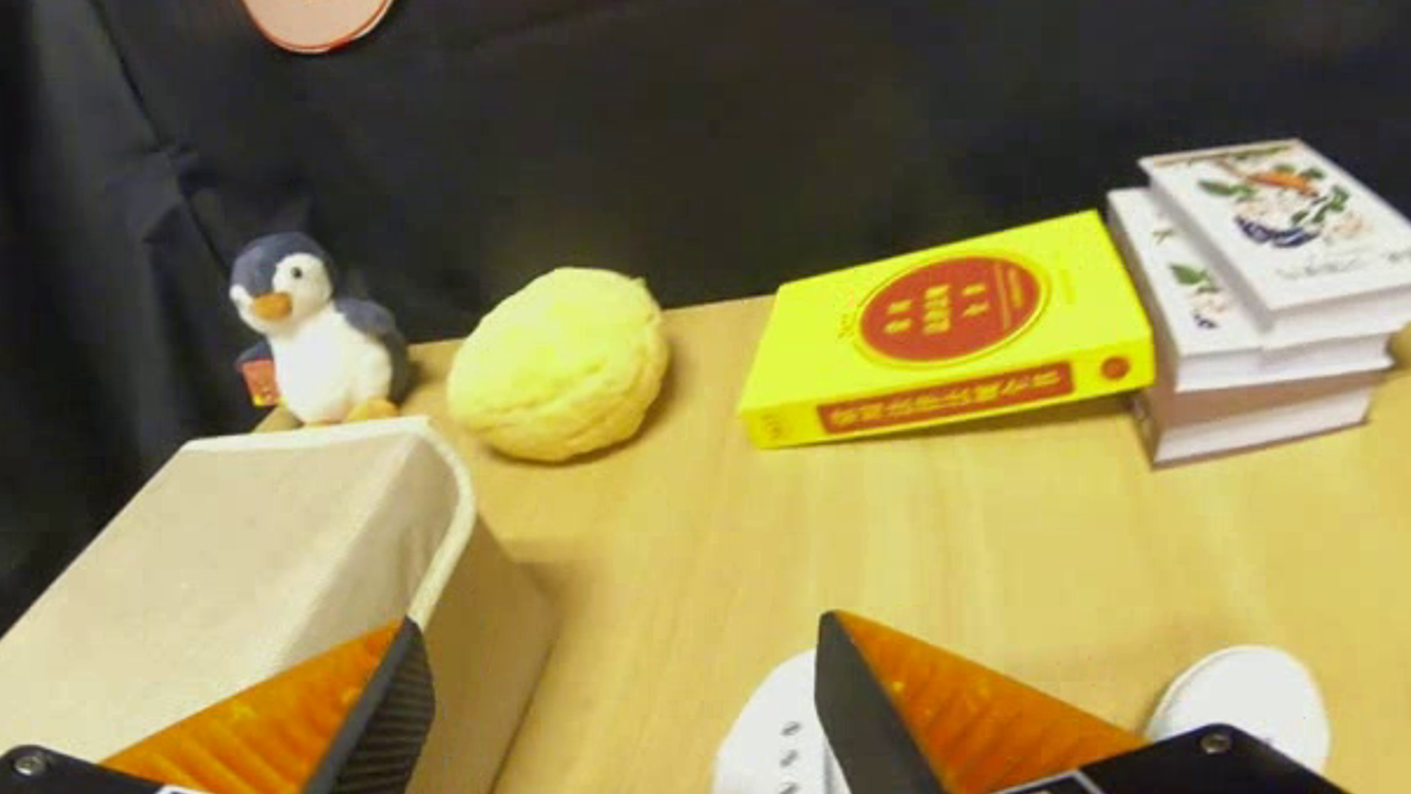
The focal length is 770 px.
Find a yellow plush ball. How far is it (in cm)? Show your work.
Position in the image: (555, 373)
Edges: (452, 364), (665, 364)
Apparent size = 665 - 452 = 213 px
Actual size ≈ 15.1 cm
Distance = focal length * actual size / apparent size = 770 * 15.1 / 213 = 54.6 cm
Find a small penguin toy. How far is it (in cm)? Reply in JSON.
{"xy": [338, 343], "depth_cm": 66.8}
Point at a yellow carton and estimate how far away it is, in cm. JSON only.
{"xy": [993, 326], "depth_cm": 43.5}
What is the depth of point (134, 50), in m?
0.901
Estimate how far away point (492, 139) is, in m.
0.802
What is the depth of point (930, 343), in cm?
45.1
